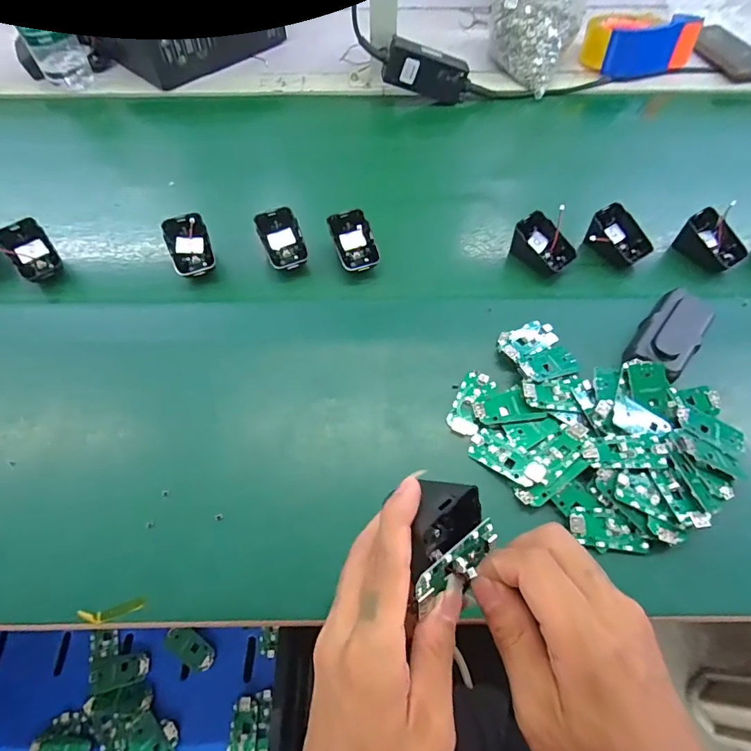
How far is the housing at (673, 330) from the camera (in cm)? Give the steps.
Edge pixels: (685, 290), (643, 361)
Real span ≈ 8.0 cm
Span in pixels = √((685 - 643)² + (361 - 290)²) = 82 px
Focal length ≈ 460 px
Distance from the camera = focal length · real span / span in pixels = 460 · 8.0 / 82 = 44.9 cm
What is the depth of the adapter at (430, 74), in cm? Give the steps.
Edge pixels: (386, 58), (466, 88)
Real span ≈ 12.0 cm
Span in pixels = √((466 - 386)² + (88 - 58)²) = 85 px
Distance from the camera = focal length · real span / span in pixels = 460 · 12.0 / 85 = 64.9 cm
